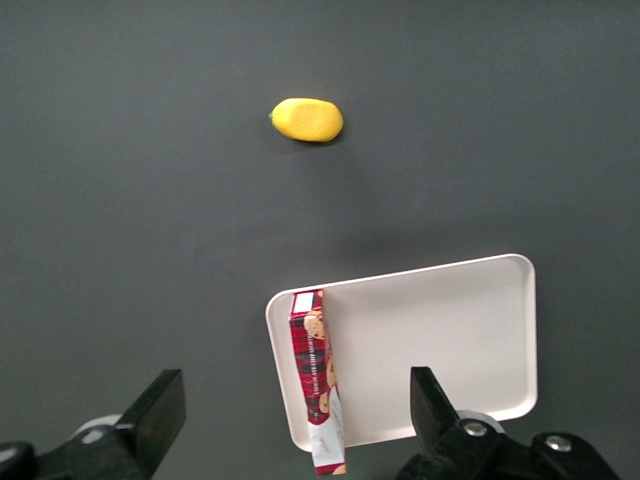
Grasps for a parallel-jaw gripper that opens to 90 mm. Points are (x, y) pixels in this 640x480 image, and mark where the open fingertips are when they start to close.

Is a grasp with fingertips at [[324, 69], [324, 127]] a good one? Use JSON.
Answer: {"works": false, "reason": "finger_hits_object"}

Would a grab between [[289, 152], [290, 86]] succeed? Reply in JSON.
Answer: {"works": true}

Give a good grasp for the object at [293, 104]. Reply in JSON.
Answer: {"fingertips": [[308, 91], [308, 149]]}

